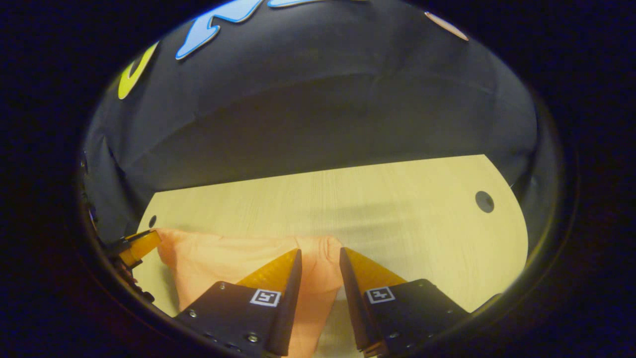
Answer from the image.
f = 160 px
The camera sees the shirt seen at (218, 258) at a depth of 20.4 centimetres.
Measured in 3D, the distance from the shirt seen at (218, 258) to the table seen at (397, 208) is 31.7 centimetres.
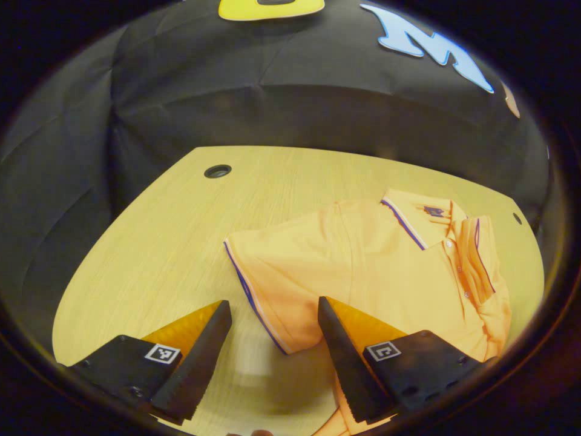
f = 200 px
The camera sees the wooden table seen at (158, 242) at a depth of 21.7 centimetres.
Measured in 3D, the distance from the orange polo shirt seen at (370, 266) to the wooden table seen at (158, 242) is 27.0 centimetres.
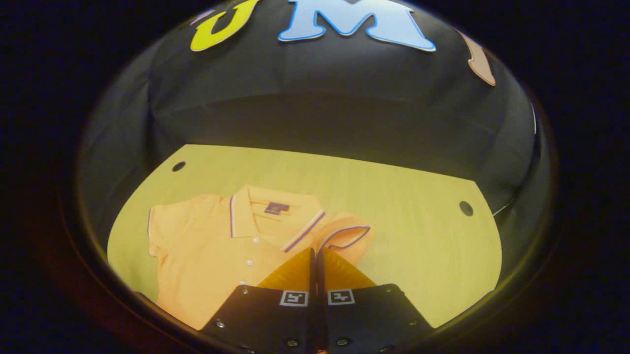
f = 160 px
The camera sees the yellow table seen at (418, 221) at a depth of 25.2 centimetres.
Measured in 3D, the distance from the orange polo shirt seen at (211, 255) to the yellow table seen at (418, 221) is 37.2 centimetres.
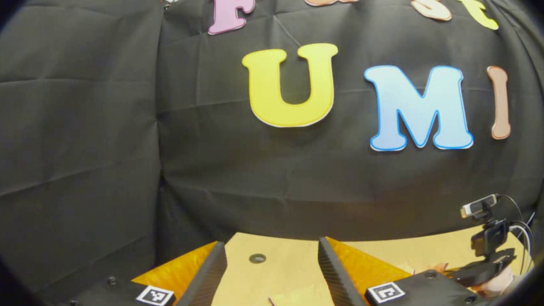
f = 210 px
The camera sees pixel (396, 186) at a depth of 61.8 centimetres.
Measured in 3D, the distance from pixel (396, 186) to pixel (154, 220) is 106.6 centimetres.
